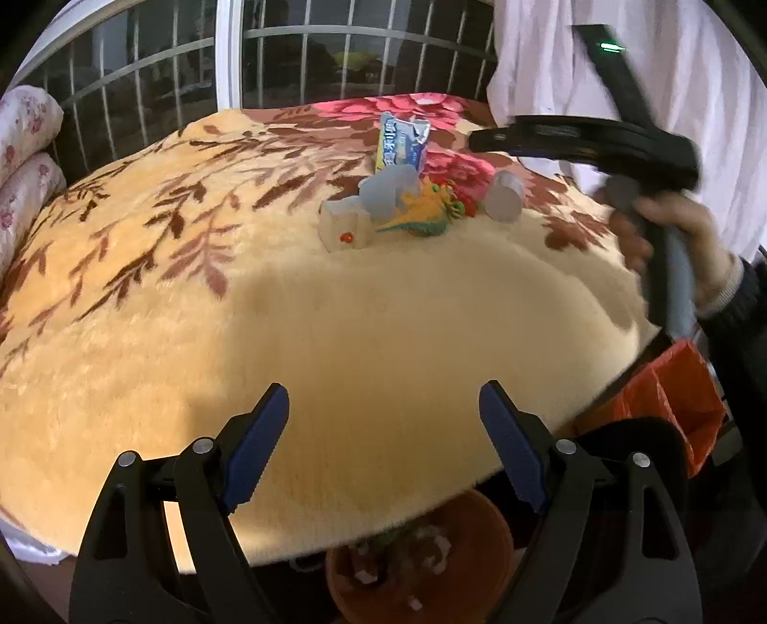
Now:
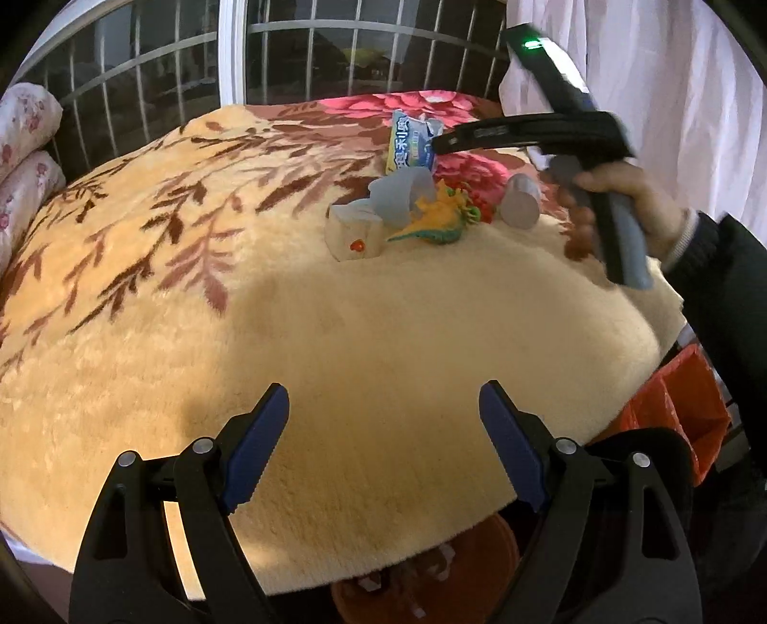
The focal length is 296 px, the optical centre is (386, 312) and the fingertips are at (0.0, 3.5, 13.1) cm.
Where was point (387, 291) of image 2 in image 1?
[376, 279]
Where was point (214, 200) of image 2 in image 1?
[213, 199]
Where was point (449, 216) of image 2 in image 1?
[434, 210]
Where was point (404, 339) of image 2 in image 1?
[395, 326]
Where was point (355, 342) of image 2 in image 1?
[348, 327]
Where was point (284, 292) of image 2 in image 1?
[280, 278]
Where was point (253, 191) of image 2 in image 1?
[250, 190]
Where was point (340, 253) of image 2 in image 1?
[331, 245]
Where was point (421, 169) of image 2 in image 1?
[408, 167]
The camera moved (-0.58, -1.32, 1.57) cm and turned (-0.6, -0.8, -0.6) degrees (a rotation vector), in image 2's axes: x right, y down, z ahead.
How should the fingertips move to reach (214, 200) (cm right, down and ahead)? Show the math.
In image 1: (213, 199)
Lens distortion: too large to triangulate
Estimated depth ~ 25.6 cm
Right of the camera ~ -18.0 cm
Down from the camera ~ -11.6 cm
From the fingertips = (right, down, depth) - fingertips = (-18.0, -11.6, 25.6) - (0.0, 3.5, 13.1) = (-18.0, -15.1, 12.5) cm
Is that point where the fingertips would close? no
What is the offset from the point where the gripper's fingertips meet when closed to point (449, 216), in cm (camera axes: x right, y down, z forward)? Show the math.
In image 1: (434, 210)
Lens distortion: small
Without the rotation = (434, 210) rotated by (0.6, 0.8, 0.6) degrees = (440, 207)
Parallax in x = 440 - 449 = -9 px, too small to triangulate
Estimated depth ~ 24.6 cm
Right of the camera ~ 5.6 cm
Down from the camera ~ -8.3 cm
From the fingertips = (right, down, depth) - fingertips = (5.6, -8.3, 24.6) - (0.0, 3.5, 13.1) = (5.6, -11.8, 11.5) cm
Is that point where the fingertips would close? no
